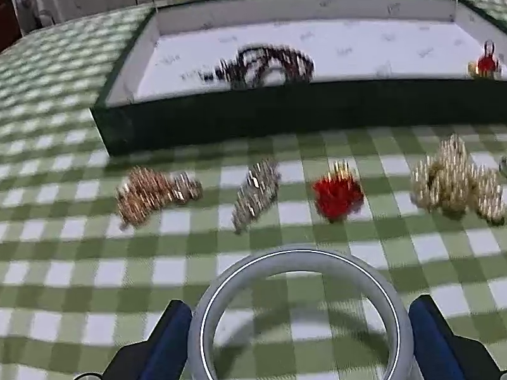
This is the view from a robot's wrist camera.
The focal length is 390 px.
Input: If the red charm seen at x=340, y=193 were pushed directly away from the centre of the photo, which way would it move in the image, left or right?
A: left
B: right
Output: B: right
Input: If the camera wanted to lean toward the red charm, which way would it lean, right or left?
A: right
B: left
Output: A: right
